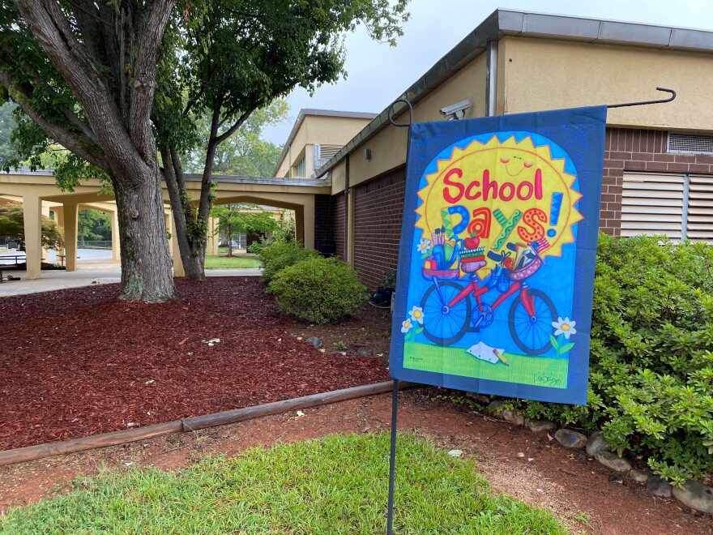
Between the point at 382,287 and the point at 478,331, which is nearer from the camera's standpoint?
the point at 478,331

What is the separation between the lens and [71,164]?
9.95 m

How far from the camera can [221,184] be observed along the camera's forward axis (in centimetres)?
1362

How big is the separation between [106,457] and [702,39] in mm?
6931

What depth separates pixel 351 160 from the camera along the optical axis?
11203 millimetres

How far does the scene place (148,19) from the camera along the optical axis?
17.1 feet

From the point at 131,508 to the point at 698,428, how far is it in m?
2.96

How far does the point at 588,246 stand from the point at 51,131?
737cm

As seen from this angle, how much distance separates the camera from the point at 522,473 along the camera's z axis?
2742 mm

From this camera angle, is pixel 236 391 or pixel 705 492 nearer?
pixel 705 492

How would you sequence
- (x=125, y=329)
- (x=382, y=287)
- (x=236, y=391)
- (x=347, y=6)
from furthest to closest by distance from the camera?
1. (x=347, y=6)
2. (x=382, y=287)
3. (x=125, y=329)
4. (x=236, y=391)

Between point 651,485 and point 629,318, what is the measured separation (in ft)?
3.49

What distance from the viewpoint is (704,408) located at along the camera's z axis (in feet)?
7.32

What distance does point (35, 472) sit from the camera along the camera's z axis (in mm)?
2699

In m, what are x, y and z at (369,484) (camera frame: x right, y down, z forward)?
(0.07, 1.28, 2.57)

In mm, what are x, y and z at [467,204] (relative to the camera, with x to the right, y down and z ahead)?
(586, -333, 2311)

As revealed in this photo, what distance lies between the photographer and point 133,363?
15.4ft

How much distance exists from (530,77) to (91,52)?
6586 millimetres

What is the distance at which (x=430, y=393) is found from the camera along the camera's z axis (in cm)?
397

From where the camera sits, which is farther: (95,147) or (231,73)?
(231,73)

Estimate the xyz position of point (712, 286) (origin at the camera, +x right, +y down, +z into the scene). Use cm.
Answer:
(244, 13, 298)

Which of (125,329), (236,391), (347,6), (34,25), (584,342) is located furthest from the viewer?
(347,6)

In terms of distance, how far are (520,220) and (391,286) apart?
5.47 meters
